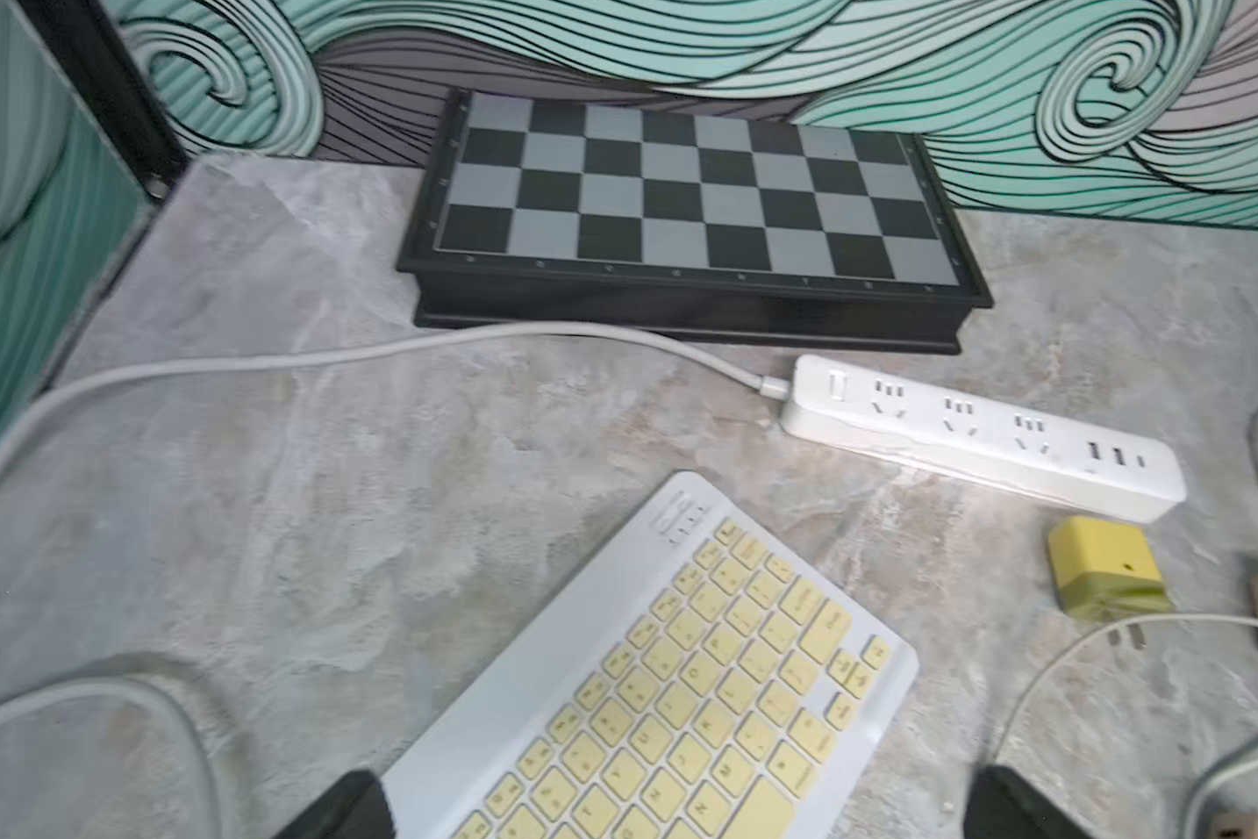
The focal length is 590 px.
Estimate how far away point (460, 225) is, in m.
0.351
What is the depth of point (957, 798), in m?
0.262
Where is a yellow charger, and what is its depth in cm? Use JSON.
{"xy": [1108, 580], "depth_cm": 29.3}
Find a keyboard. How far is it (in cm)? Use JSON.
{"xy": [617, 799], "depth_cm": 24.8}
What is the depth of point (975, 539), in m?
0.331
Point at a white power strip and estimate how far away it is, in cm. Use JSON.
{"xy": [944, 431], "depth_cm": 33.6}
